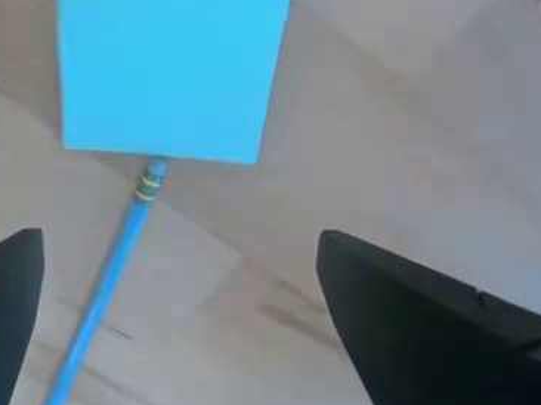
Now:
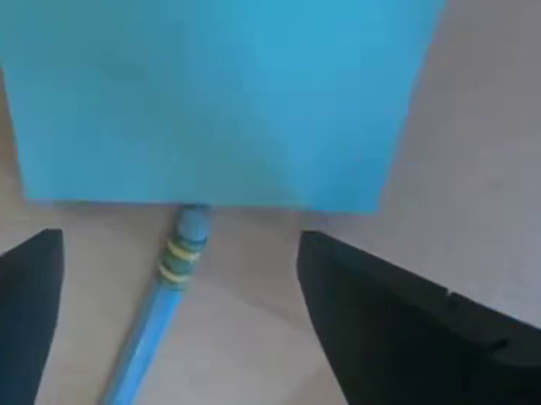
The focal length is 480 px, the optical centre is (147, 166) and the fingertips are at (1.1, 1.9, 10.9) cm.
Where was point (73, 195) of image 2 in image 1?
[91, 147]
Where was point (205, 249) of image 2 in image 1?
[163, 181]
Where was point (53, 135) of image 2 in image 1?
[86, 106]
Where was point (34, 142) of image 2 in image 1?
[76, 110]
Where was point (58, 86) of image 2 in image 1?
[92, 79]
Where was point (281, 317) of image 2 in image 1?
[206, 229]
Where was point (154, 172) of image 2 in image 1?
[137, 128]
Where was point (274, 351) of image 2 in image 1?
[203, 253]
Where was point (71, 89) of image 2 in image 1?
[98, 81]
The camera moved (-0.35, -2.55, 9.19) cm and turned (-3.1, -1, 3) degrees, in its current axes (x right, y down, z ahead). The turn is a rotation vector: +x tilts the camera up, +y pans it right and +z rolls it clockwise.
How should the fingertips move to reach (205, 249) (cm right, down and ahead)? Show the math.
In image 1: (163, 181)
Lens distortion: small
With the camera's turn undone = (163, 181) rotated by (3.1, 1, -3) degrees = (171, 154)
Shift in y = 154 - 249 = -95 px
Pixels from centre = 154 - 166 = -12 px
Depth = (focal length × move down - pixels from centre × move ahead) / shift = (480 × (-2.55) - (-12) × 9.19) / (-95) = (-1224 - (-110.28)) / (-95) = -1113.72 / (-95) = 11.7 cm
Right of the camera = (x - centre x) × depth / focal length = (205 - 147) × 11.7 / 480 = 1.4 cm
Down from the camera = (y - centre y) × depth / focal length = (249 - 166) × 11.7 / 480 = 2.0 cm
Offset = (right, down, depth) - fingertips = (1.4, 2.0, 11.7) - (1.1, 1.9, 10.9) = (0.3, 0.1, 0.8) cm
Between the fingers? maybe
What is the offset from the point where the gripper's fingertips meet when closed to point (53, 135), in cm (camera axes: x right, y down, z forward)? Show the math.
In image 1: (86, 106)
Lens distortion: small
With the camera's turn undone = (86, 106) rotated by (3.1, 1, -3) degrees = (90, 83)
Shift in y = 83 - 135 = -52 px
Pixels from centre = 83 - 166 = -83 px
Depth = (focal length × move down - pixels from centre × move ahead) / shift = (480 × (-2.55) - (-83) × 9.19) / (-52) = (-1224 - (-762.77)) / (-52) = -461.23 / (-52) = 8.9 cm
Right of the camera = (x - centre x) × depth / focal length = (53 - 147) × 8.9 / 480 = -1.7 cm
Down from the camera = (y - centre y) × depth / focal length = (135 - 166) × 8.9 / 480 = -0.6 cm
Offset = (right, down, depth) - fingertips = (-1.7, -0.6, 8.9) - (1.1, 1.9, 10.9) = (-2.8, -2.5, -2.0) cm
Between the fingers? no
